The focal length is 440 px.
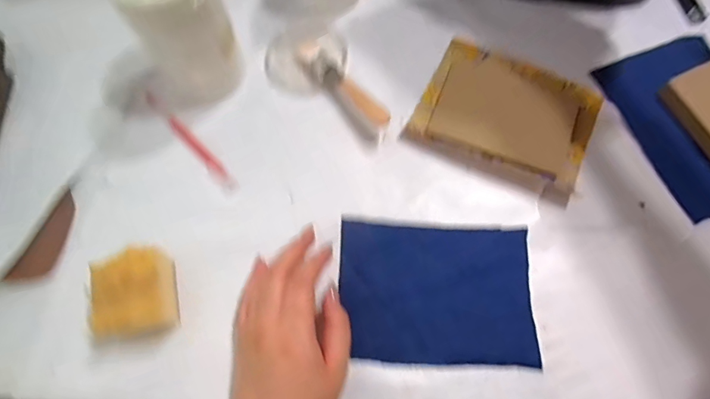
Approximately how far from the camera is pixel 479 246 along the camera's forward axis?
411mm

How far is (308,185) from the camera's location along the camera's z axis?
43.2 centimetres

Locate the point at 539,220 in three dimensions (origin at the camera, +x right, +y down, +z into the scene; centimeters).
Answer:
(17.7, 2.0, 41.6)

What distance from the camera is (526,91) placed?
0.45 m

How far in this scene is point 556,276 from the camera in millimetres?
402

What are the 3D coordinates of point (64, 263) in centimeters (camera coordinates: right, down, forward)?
(-26.8, 5.9, 40.2)

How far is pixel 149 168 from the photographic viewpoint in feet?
1.40

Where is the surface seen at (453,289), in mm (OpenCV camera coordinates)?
(89, 81, 394)

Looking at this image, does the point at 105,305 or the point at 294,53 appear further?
the point at 294,53

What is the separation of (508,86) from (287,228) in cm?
26.9

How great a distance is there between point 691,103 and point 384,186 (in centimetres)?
31.5

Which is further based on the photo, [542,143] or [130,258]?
[542,143]

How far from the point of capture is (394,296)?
0.39m

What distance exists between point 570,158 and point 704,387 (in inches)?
8.92

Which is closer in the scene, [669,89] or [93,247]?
[93,247]

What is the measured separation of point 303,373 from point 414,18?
1.234ft

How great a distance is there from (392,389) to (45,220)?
356 mm

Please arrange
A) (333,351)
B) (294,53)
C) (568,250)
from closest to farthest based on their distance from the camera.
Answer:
1. (333,351)
2. (568,250)
3. (294,53)

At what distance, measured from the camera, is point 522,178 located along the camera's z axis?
16.68 inches

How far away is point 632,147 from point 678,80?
82 mm

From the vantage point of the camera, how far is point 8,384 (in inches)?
14.78

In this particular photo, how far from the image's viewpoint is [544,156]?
1.416ft

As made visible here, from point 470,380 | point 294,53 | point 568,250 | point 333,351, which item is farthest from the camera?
point 294,53
